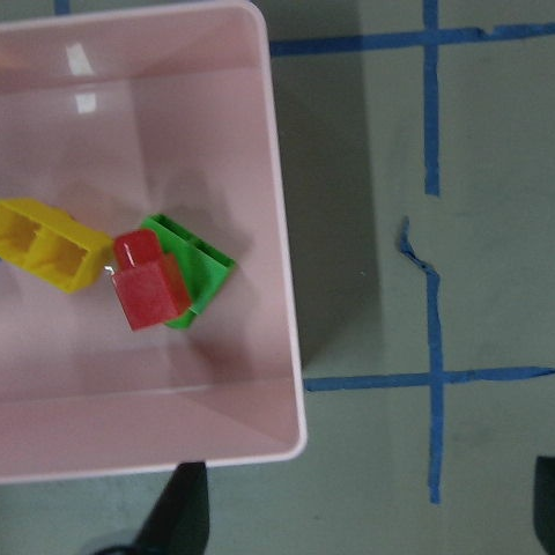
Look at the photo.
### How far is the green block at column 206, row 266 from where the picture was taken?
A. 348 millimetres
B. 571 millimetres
A

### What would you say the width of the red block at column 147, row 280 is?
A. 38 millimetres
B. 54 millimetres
A

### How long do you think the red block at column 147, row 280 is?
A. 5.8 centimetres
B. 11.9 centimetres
A

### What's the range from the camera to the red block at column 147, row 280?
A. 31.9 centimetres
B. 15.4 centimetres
A

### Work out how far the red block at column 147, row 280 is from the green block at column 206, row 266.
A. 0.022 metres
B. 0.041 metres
B

